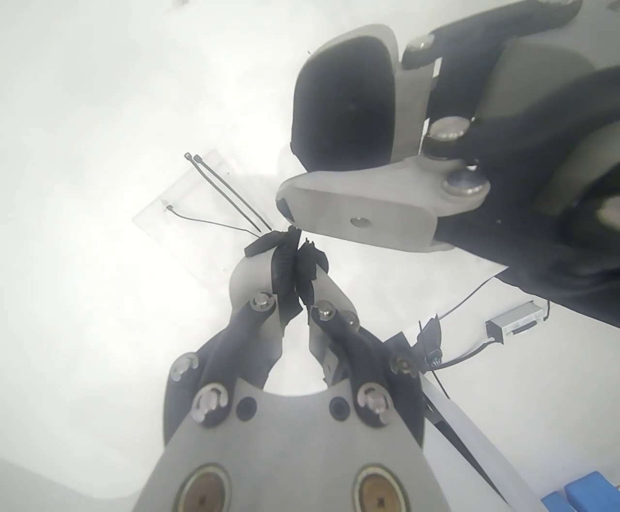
Can you tell how far pixel 292,493 is from the camera in cm? Roughly is fine.
Approximately 4 cm
camera to pixel 184,350 distance pls
I need it in cm. Roughly is fine.
Approximately 27 cm
How far into the scene is pixel 238,334, counting from the camera in cm? Roughly is fine.
Approximately 8 cm
